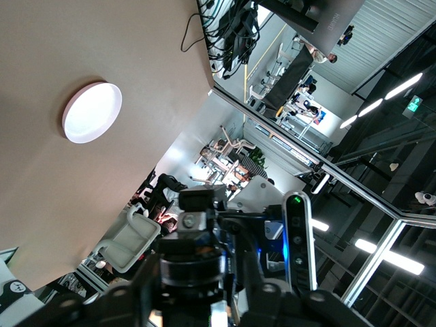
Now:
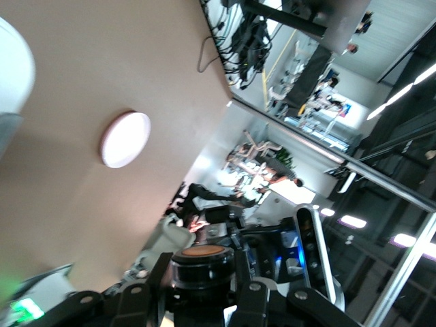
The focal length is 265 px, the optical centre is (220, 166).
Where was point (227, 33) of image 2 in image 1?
[216, 13]
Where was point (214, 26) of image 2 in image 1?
[203, 4]
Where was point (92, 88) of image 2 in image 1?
[56, 43]
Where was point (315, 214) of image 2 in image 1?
[307, 203]
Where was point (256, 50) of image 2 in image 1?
[244, 38]
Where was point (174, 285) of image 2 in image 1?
moved
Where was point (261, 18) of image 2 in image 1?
[252, 6]
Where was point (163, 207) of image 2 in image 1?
[130, 194]
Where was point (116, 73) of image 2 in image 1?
[87, 32]
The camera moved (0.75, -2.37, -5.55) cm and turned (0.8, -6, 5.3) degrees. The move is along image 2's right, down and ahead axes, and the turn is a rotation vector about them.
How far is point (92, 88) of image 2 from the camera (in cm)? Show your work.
In image 1: (56, 43)
Lens distortion: small
With the camera's turn undone = (56, 43) rotated by (-0.8, 6, -5.3) degrees = (83, 68)
Shift in y = 68 - 88 = -20 px
Pixels from centre = 68 - 166 = -98 px
Depth = (focal length · move down - pixels from centre · move ahead) / shift = (265 · (-2.37) - (-98) · (-5.55)) / (-20) = (-628.05 - 543.9) / (-20) = -1171.95 / (-20) = 58.6 cm
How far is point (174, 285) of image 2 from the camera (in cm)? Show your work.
In image 1: it moved, so can't triangulate
Depth ≈ 14.1 cm
